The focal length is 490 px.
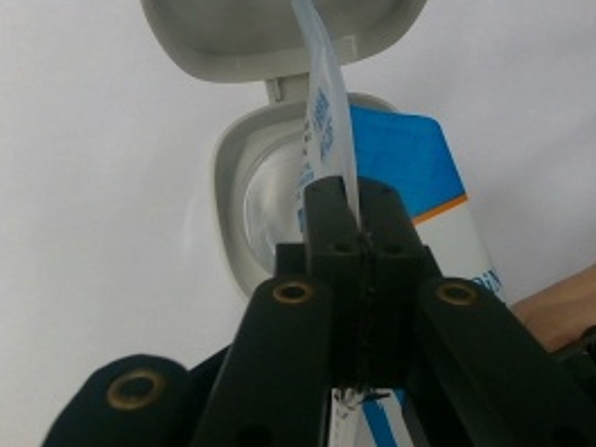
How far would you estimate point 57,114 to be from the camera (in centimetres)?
27.6

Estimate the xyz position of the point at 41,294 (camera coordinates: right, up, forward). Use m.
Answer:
(-0.138, -0.039, 0.268)

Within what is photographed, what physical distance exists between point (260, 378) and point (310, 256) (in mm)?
30

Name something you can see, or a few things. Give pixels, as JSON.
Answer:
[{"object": "thin white wipe", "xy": [321, 104]}]

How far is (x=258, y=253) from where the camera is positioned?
7.26 inches

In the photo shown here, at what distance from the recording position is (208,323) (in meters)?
0.27

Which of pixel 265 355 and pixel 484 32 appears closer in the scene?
pixel 265 355

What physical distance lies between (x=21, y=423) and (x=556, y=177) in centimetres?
32.2

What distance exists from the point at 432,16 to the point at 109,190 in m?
0.21

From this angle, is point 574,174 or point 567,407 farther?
point 574,174

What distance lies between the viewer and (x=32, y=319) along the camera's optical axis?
0.875 feet

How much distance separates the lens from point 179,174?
273mm

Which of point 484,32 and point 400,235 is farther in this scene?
point 484,32

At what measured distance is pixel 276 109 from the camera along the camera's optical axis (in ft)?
0.56

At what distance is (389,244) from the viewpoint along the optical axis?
90mm

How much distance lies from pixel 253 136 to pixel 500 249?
0.533ft

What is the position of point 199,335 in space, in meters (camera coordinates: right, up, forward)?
(-0.053, -0.060, 0.265)

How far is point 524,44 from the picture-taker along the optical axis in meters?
0.28
